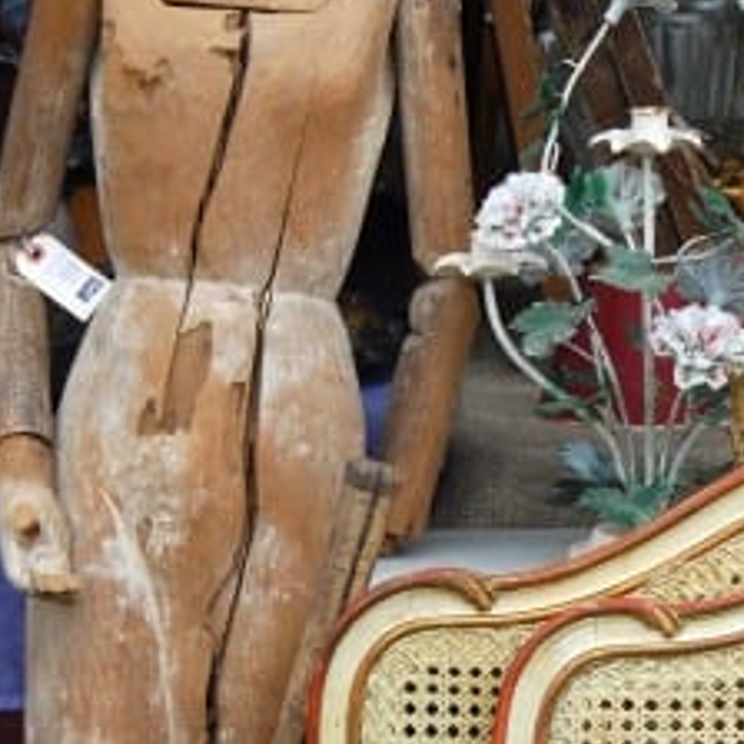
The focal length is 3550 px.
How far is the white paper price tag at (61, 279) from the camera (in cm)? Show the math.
Opposite edges: (20, 244), (100, 307)
Actual size ≈ 8.7 cm
Apparent size = sqrt((100 - 20)^2 + (307 - 244)^2) = 102 px
Distance from the camera = focal length * actual size / apparent size = 3550 * 8.7 / 102 = 302.8 cm
